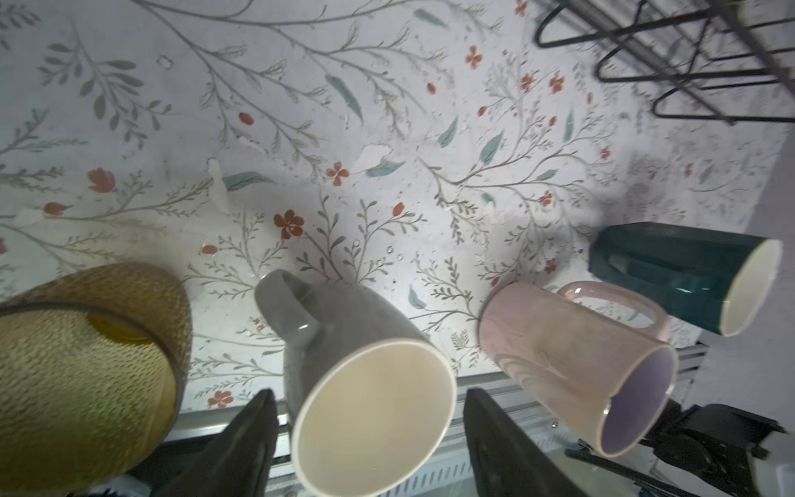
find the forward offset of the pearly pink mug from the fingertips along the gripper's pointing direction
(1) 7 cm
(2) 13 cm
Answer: 1
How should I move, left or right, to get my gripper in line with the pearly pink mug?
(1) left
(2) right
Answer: 2
